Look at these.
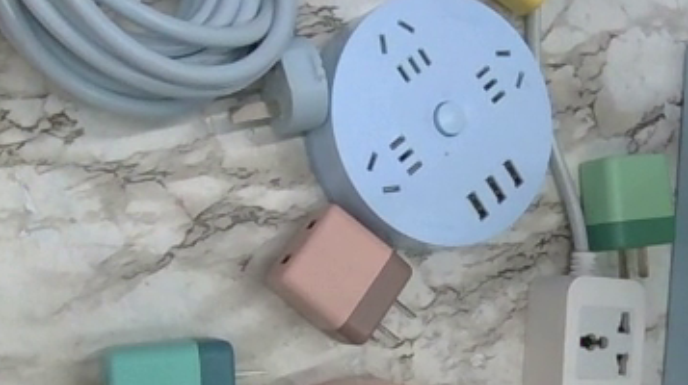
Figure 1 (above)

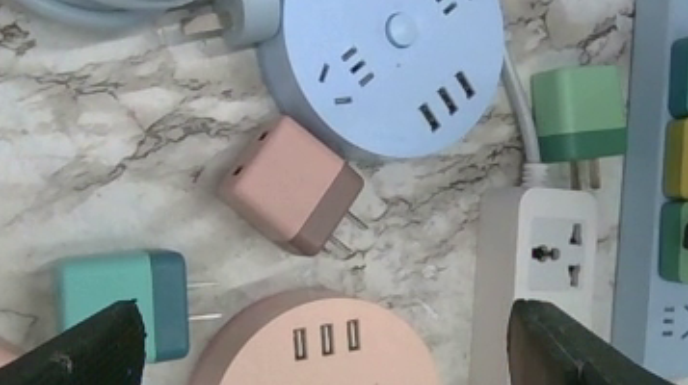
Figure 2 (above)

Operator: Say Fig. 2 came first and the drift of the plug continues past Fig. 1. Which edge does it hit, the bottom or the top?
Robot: the bottom
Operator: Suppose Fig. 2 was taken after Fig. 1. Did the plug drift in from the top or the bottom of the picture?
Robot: the bottom
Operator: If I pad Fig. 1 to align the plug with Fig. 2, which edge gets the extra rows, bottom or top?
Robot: bottom
